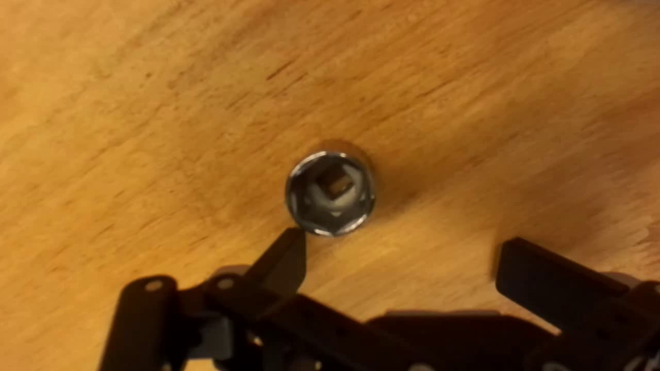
Guess how far pixel column 63, row 43 is from the lens. Tell me briefly.
13 centimetres, roughly.

Give me the depth of pixel column 91, row 70. Tell me briefly.
14 centimetres or so.

Relative to the camera, is pixel column 554, row 194 farther off than pixel column 30, row 276? (yes/no)
no

Range to pixel column 432, row 74? Tell me briefly.
13 centimetres.

What's the distance to pixel column 250, row 298 from the camera position? Tell me briefly.
Looks like 10 centimetres.

